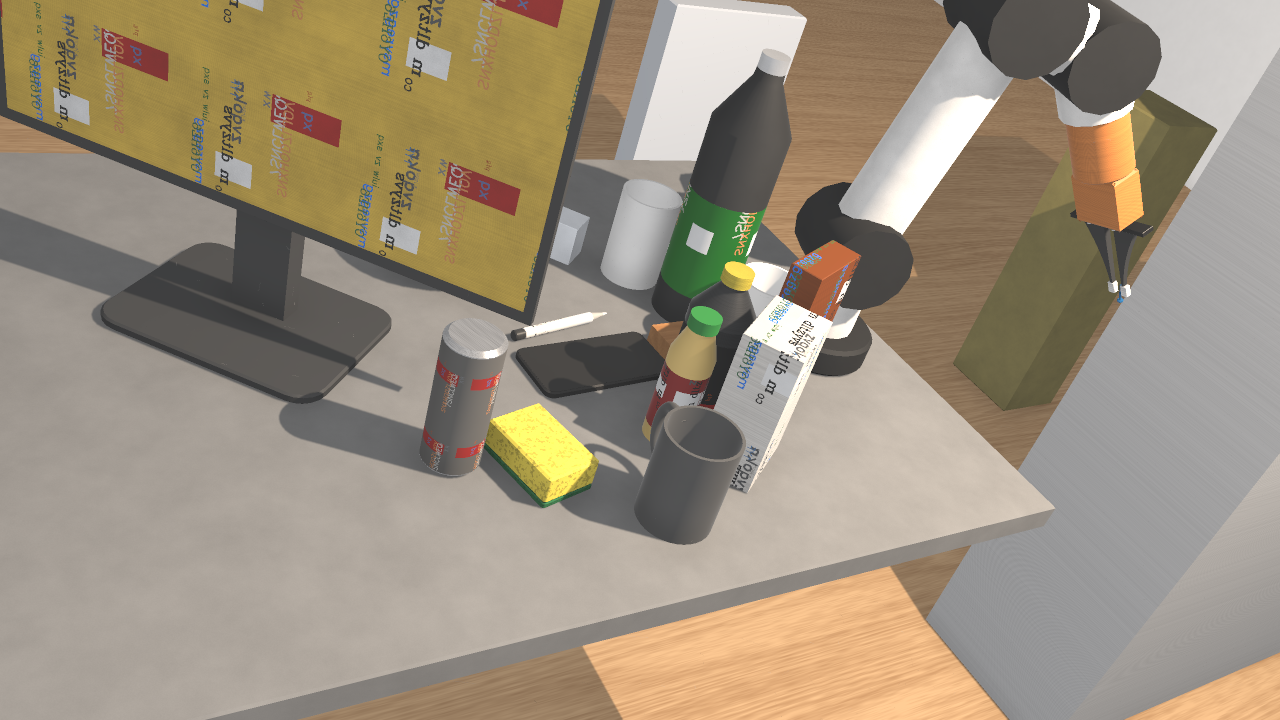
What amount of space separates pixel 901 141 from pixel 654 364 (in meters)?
0.340

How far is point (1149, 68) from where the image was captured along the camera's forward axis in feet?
3.598

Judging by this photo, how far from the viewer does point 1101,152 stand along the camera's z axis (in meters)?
1.163

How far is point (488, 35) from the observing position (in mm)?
806

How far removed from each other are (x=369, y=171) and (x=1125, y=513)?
4.070ft

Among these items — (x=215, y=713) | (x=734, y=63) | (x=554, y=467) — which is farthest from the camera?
(x=734, y=63)

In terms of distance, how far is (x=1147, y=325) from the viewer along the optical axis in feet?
5.059

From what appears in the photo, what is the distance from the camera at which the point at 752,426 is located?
970 millimetres

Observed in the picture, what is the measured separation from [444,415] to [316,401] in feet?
0.475

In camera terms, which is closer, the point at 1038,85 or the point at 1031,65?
the point at 1031,65

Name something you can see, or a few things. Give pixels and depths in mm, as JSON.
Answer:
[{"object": "can", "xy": [462, 396], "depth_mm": 865}, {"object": "box", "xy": [769, 380], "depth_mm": 942}]

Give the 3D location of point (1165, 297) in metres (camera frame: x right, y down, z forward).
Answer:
(0.740, -0.088, 1.515)

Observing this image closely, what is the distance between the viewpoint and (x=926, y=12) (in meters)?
5.831

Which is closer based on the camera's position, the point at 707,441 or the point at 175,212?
the point at 707,441

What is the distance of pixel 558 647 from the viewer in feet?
2.723

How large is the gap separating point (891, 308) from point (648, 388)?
1951 millimetres

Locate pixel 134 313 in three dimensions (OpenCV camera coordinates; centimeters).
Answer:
(-45.3, -4.2, 96.5)

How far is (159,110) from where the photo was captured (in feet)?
3.023
